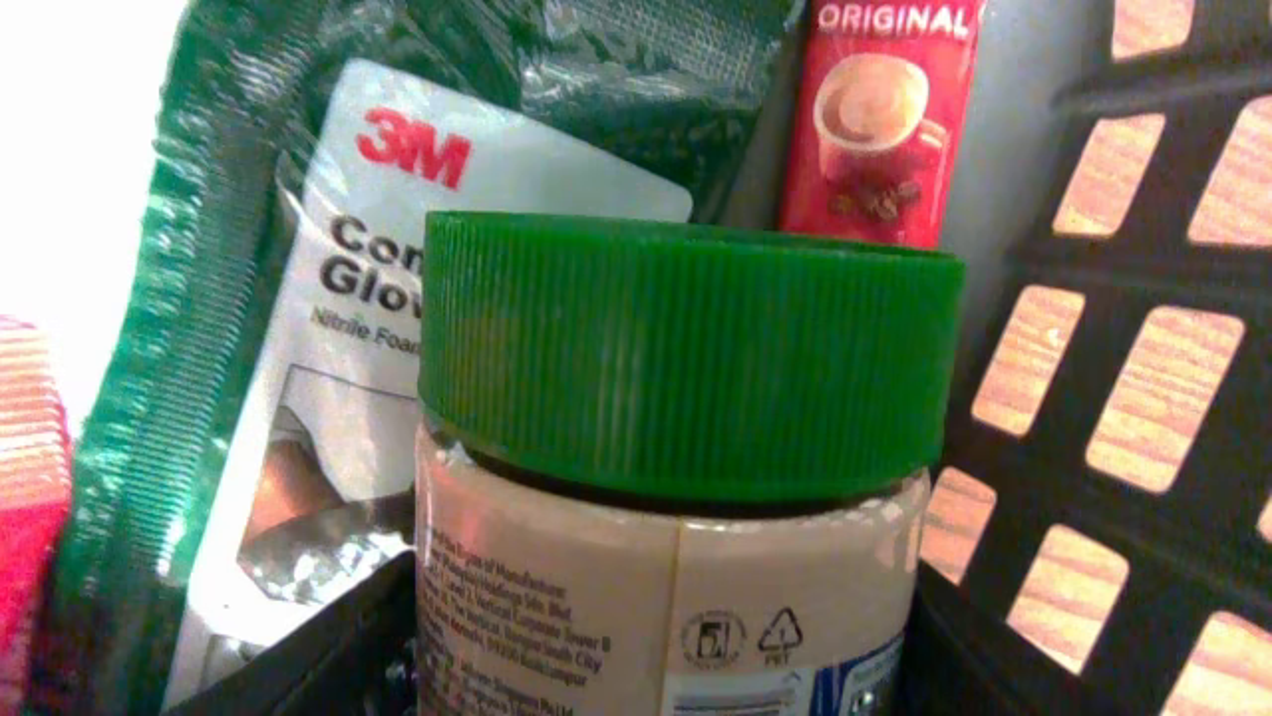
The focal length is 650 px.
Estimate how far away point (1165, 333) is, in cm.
9.3
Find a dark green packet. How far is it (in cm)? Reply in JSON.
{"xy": [519, 106], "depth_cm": 10.0}
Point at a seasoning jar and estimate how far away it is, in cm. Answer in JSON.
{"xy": [686, 374], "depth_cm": 5.5}
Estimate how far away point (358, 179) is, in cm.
9.5
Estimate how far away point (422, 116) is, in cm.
9.6
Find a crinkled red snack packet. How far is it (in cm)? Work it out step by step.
Pixel: (889, 58)
Edge pixels: (800, 102), (961, 127)
Size in the image = √((961 − 800)² + (127 − 102)²) = 163 px
Physical size ≈ 2.8 cm
Depth = focal length × physical size ÷ size in the image = 650 × 2.8 ÷ 163 = 11.2 cm
